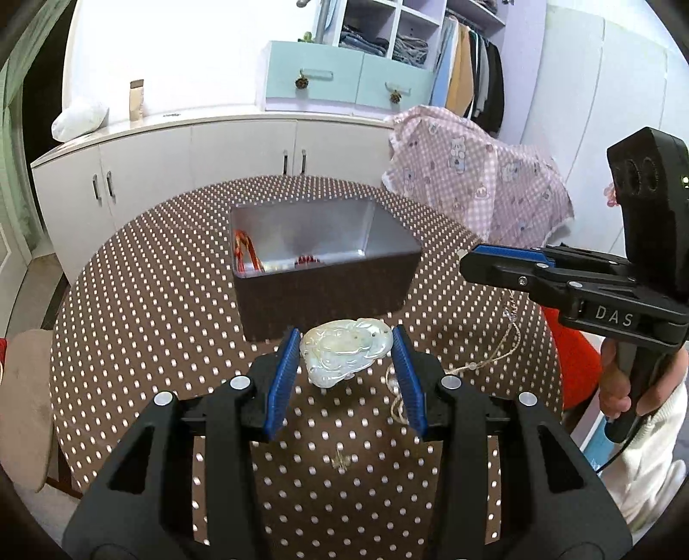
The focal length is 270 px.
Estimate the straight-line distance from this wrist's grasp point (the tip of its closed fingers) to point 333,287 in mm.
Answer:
54

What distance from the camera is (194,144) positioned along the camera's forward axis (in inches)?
28.45

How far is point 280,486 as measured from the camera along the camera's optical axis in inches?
4.26

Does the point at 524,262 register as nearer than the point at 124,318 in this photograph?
Yes

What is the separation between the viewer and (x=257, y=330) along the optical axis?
7.01 inches

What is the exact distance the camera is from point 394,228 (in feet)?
0.764

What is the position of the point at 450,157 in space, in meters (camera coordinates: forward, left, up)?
(0.833, -0.371, 0.388)

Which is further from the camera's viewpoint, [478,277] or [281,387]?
[478,277]

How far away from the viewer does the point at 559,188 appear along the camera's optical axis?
0.838 metres

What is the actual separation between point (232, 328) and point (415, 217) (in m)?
0.309

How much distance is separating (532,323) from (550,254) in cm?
14.2

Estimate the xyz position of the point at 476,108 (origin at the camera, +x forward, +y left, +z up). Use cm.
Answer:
(105.2, -66.1, 80.1)

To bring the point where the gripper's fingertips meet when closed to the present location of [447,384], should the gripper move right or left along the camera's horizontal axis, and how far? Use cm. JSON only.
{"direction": "right", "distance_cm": 3.2}

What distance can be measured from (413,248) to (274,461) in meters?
0.182

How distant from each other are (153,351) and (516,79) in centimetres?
171.0

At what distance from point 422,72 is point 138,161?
3.935ft

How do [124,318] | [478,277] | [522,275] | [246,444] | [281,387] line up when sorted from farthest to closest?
[124,318] → [478,277] → [522,275] → [281,387] → [246,444]

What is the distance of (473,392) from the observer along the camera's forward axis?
0.068 metres

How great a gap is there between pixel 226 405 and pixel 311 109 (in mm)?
1073

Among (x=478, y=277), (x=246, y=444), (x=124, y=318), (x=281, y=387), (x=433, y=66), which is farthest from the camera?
(x=433, y=66)

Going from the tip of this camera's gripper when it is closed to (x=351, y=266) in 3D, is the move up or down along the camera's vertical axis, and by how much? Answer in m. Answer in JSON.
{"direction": "up", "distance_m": 0.035}

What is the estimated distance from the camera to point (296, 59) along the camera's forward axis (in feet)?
2.431

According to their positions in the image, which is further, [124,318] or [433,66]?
[433,66]

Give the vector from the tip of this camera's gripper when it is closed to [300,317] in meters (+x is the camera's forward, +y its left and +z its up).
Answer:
(0.056, 0.032, -0.001)

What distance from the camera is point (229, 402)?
6.4 cm

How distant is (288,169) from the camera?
92.7 centimetres

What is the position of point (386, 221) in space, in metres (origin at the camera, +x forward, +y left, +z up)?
(0.243, -0.037, 0.042)
